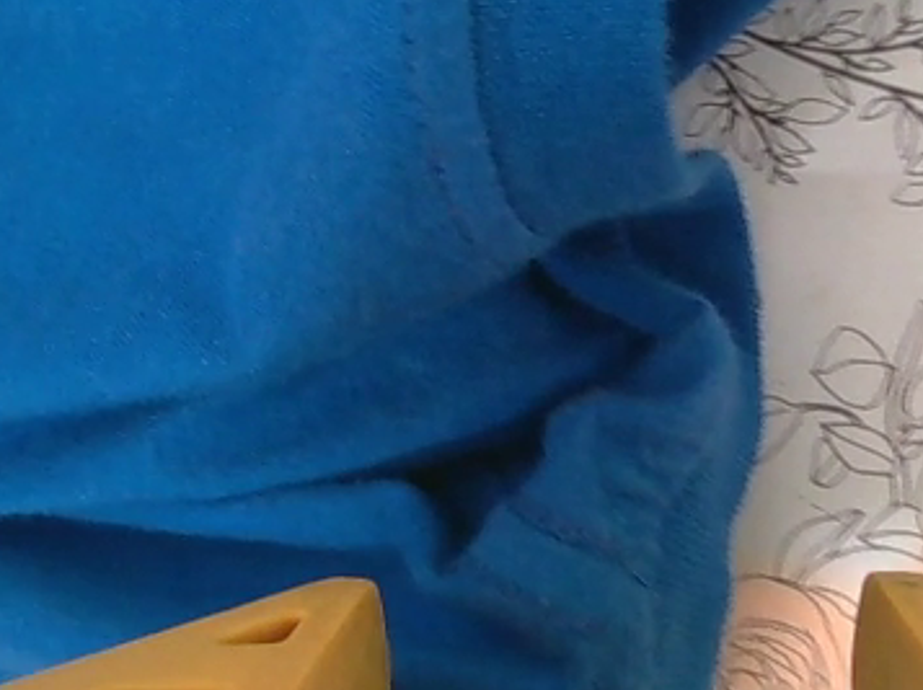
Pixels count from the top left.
1. i need the depth for the shirt at x=590, y=497
(Unit: cm) No need to be exact.
11
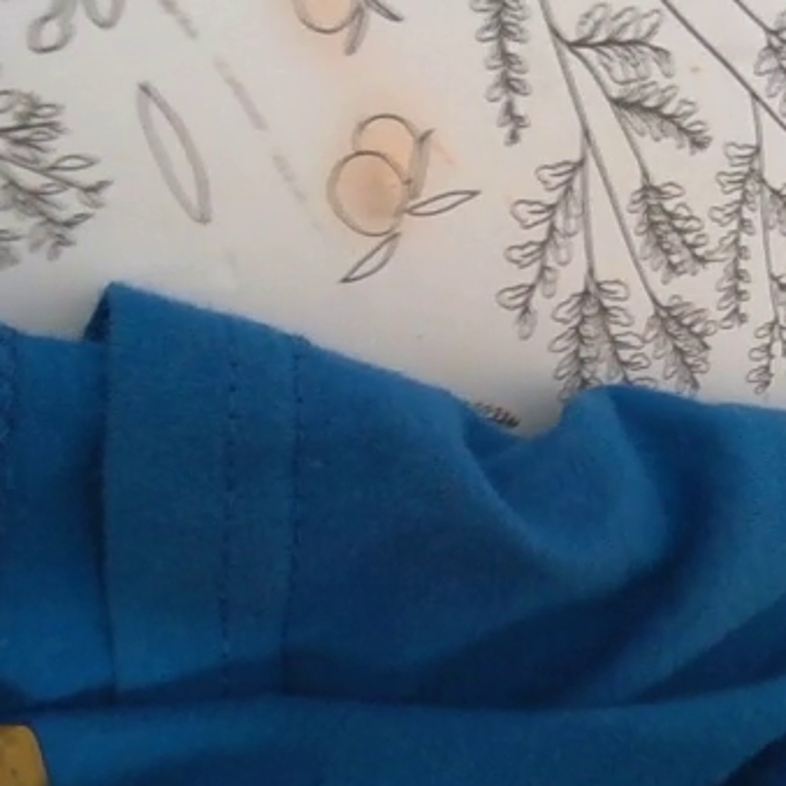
2. i need the depth for the t-shirt at x=515, y=636
(Unit: cm) No need to be exact.
10
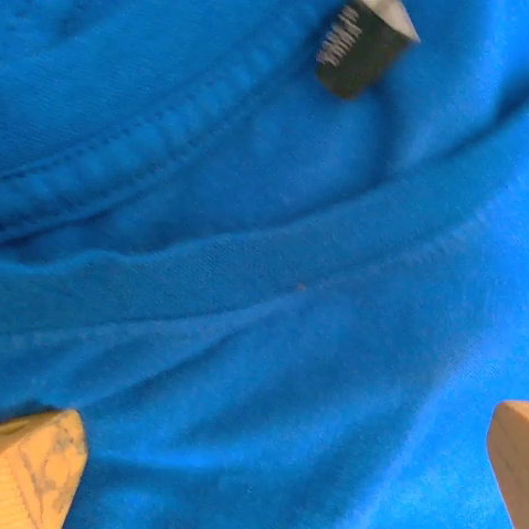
3. i need the depth for the blue cloth at x=256, y=329
(Unit: cm) No need to be exact.
9
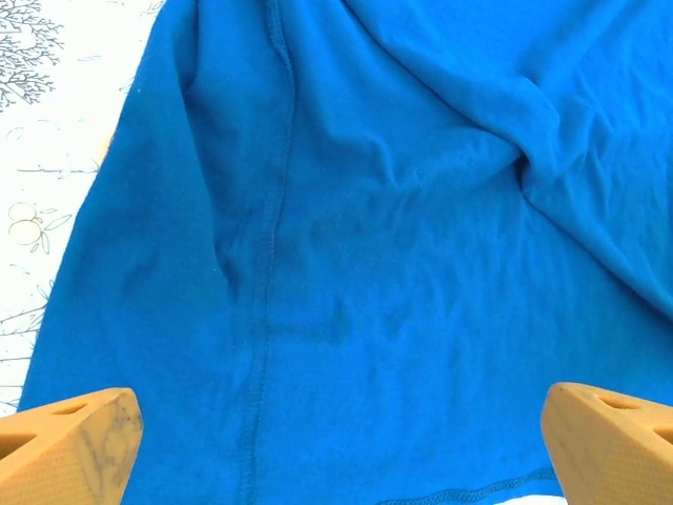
4. i need the depth for the blue cloth at x=368, y=263
(Unit: cm) No need to be exact.
21
